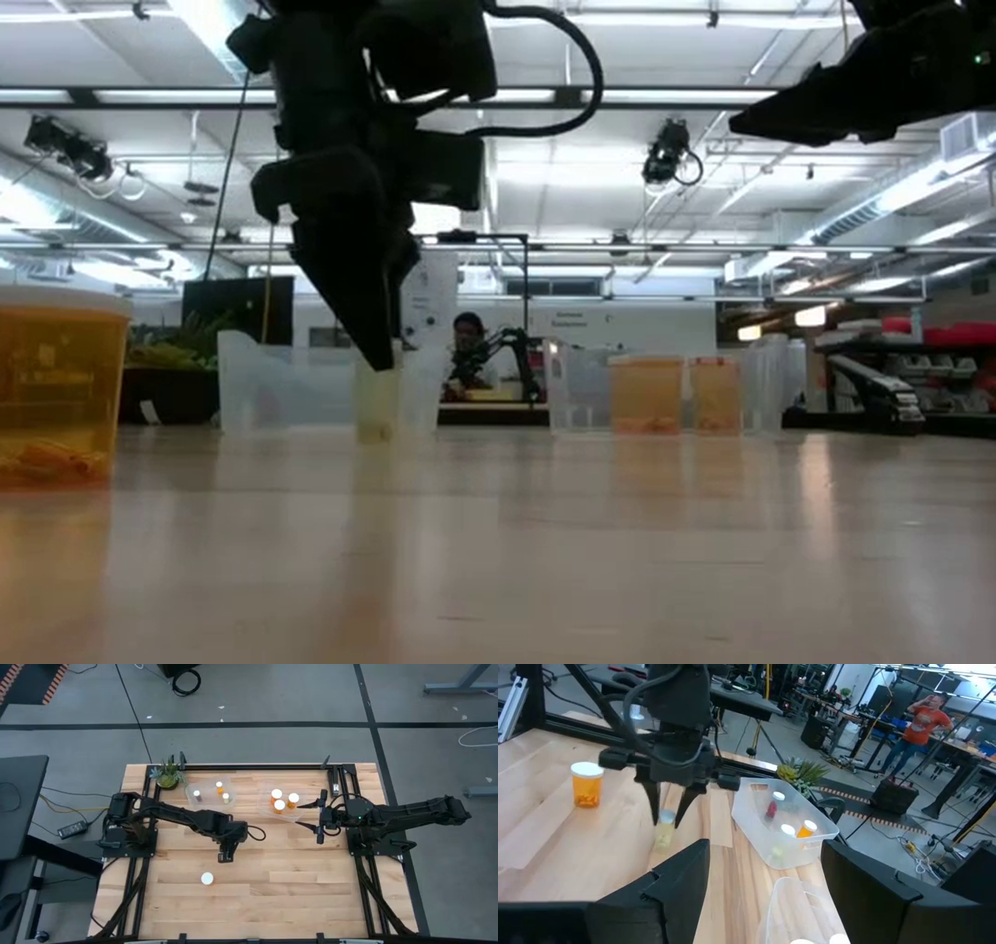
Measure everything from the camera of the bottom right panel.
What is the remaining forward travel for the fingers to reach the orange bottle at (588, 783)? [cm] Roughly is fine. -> approximately 29 centimeters
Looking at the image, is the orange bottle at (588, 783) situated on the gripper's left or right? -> left
